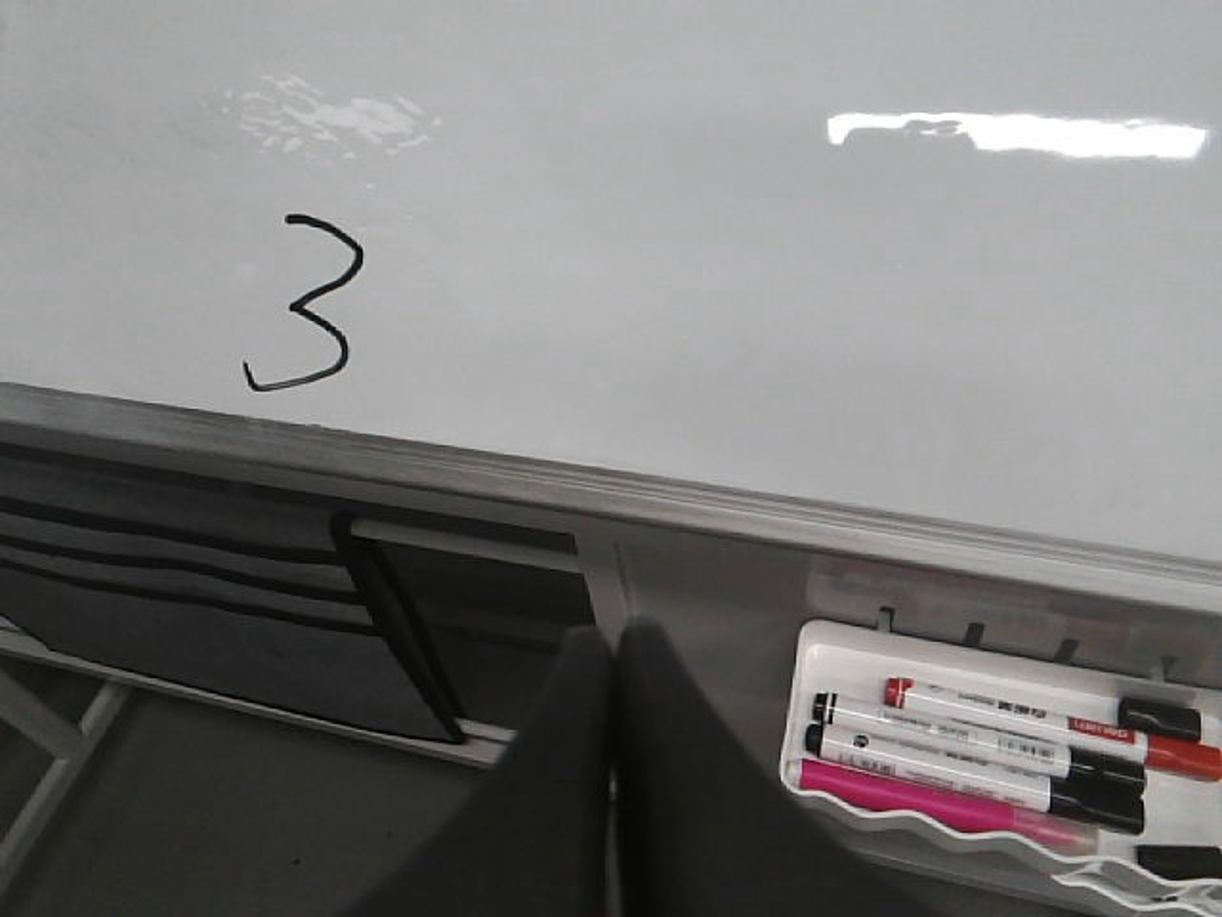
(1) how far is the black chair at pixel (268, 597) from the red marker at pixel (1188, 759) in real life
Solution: About 0.50 m.
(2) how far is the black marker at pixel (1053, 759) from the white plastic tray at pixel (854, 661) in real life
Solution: About 0.09 m.
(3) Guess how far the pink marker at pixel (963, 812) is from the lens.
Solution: About 0.42 m.
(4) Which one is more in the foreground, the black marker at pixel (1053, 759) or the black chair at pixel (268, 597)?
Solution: The black marker.
